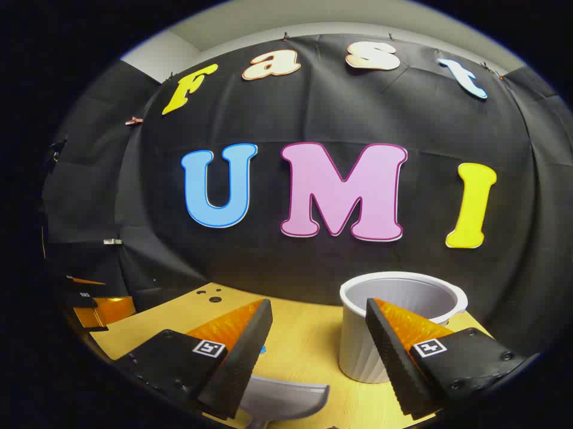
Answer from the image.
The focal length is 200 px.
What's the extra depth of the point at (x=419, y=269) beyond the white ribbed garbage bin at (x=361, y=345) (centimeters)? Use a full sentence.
The distance from the camera to the point at (x=419, y=269) exceeds that to the white ribbed garbage bin at (x=361, y=345) by 19.2 centimeters.

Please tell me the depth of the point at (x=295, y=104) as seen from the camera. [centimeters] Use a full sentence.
The camera is separated from the point at (x=295, y=104) by 52.3 centimeters.

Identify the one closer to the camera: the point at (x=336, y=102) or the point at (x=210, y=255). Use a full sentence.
In the comparison between the point at (x=336, y=102) and the point at (x=210, y=255), the closer to the camera is the point at (x=336, y=102).

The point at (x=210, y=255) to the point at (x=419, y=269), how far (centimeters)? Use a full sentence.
The 3D distance between the point at (x=210, y=255) and the point at (x=419, y=269) comes to 67.0 centimeters.

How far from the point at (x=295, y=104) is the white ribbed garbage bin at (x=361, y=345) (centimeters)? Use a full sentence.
The distance of the white ribbed garbage bin at (x=361, y=345) from the point at (x=295, y=104) is about 70.8 centimeters.

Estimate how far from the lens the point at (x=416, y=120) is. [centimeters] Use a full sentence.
The range from the camera to the point at (x=416, y=120) is 38.9 centimeters.

